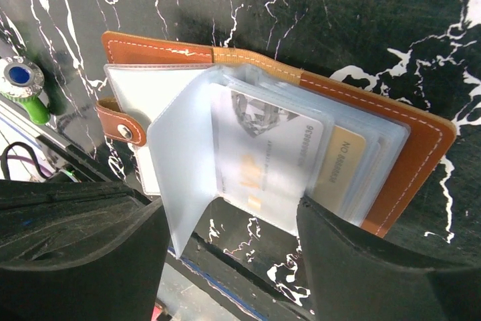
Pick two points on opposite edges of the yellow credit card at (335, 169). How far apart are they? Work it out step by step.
True size ≈ 1.3 cm
Opposite edges: (323, 165), (353, 175)
Apparent size = √((353 − 323)² + (175 − 165)²) = 32 px
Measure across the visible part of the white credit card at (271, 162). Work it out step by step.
True size ≈ 5.1 cm
Opposite edges: (214, 148), (311, 173)
Apparent size = √((311 − 214)² + (173 − 148)²) = 100 px
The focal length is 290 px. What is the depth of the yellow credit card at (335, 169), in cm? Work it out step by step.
Distance = focal length × true size / apparent size = 290 × 1.3 / 32 = 11.8 cm
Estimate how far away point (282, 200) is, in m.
0.154
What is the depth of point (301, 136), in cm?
11.9
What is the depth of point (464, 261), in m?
0.129
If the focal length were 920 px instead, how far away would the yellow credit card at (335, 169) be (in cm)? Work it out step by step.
Distance = focal length × true size / apparent size = 920 × 1.3 / 32 = 37.4 cm
